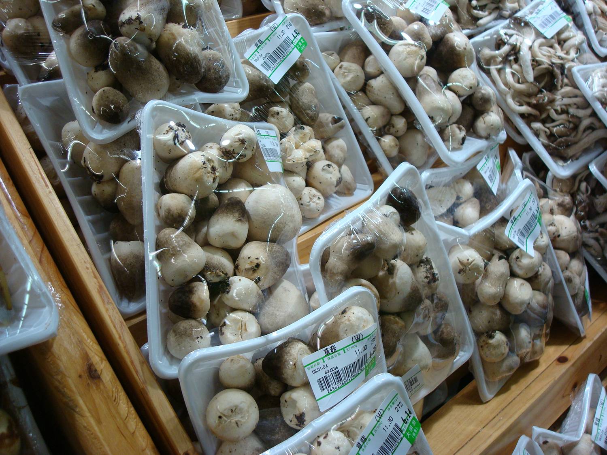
the white plastic tray at 155,227 actual length: 21 cm
distance from the white mushroom cap at 187,338 to the barcode at 341,374: 12 cm
longest extent of the barcode at 341,374: 4 cm
width of the white plastic tray at 155,227 in scene: 12 cm
the white sticker label at 341,367 longest visible dimension: 7 cm
breadth of the white mushroom cap at 187,338: 3 cm
